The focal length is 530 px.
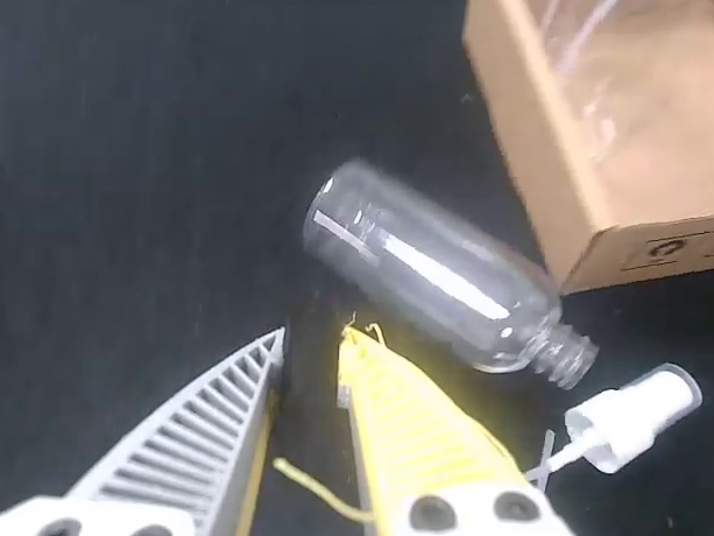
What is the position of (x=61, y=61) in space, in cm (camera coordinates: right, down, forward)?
(-18.5, -12.9, 32.7)

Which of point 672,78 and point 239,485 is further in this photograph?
point 672,78

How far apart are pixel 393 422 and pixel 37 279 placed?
0.22 meters

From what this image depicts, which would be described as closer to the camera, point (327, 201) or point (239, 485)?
point (239, 485)

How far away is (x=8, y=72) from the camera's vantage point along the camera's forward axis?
326 millimetres

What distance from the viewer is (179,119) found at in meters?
0.30

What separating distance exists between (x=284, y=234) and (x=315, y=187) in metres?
0.03

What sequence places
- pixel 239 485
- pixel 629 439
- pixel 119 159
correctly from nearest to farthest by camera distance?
pixel 239 485 < pixel 629 439 < pixel 119 159

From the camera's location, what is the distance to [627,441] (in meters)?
0.18

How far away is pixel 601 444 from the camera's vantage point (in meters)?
0.19

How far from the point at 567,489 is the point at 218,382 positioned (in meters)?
0.14

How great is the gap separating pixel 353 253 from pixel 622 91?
17.7 cm

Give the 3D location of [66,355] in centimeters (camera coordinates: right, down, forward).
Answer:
(-12.8, 3.9, 23.3)

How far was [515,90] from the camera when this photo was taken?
0.24 metres

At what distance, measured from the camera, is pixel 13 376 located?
230 mm

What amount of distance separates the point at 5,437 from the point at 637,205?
11.45 inches

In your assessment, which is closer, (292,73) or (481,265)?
(481,265)

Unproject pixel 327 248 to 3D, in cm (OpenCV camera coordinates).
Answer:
(-1.2, -0.8, 21.1)

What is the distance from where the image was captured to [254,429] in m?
0.10

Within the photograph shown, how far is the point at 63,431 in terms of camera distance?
21.7 centimetres

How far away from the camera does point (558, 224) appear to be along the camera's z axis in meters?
0.22

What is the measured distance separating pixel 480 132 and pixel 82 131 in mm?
222

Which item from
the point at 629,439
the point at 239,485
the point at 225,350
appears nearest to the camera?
the point at 239,485
